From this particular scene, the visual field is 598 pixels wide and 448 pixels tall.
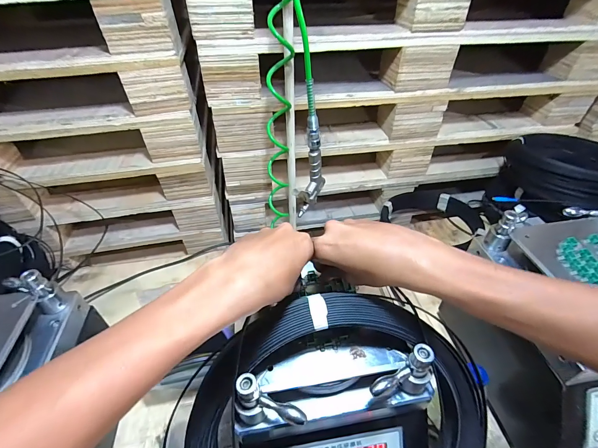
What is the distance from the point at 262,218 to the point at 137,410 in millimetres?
520

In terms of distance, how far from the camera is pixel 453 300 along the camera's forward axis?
0.26m

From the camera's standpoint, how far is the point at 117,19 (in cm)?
56.0

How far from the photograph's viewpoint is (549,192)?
27.65 inches

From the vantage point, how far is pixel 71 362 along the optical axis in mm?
183

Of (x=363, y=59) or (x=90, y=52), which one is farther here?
(x=363, y=59)

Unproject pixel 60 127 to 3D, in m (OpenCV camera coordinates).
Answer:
(-0.511, -0.207, 0.653)

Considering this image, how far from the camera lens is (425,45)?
2.202ft

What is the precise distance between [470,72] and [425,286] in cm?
84.4

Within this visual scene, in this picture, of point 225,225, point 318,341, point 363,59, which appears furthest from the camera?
point 225,225

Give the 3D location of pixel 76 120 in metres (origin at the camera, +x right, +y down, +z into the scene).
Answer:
(-0.484, -0.225, 0.664)

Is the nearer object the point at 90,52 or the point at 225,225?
the point at 90,52

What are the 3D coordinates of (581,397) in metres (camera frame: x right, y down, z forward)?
(0.350, 0.216, 0.379)

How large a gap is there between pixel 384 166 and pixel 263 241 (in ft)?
2.29

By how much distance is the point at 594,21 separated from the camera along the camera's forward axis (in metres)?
0.70

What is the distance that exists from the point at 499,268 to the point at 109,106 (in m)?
0.83

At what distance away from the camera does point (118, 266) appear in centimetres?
79.6

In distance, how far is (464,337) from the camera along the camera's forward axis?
1.902 ft

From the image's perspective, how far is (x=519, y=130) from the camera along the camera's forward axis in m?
0.83

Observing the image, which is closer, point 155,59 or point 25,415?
point 25,415

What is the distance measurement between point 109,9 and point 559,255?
0.83m

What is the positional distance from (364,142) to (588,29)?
56.6 centimetres

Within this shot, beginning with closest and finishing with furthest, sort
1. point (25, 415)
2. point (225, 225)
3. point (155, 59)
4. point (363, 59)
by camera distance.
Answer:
point (25, 415)
point (155, 59)
point (363, 59)
point (225, 225)
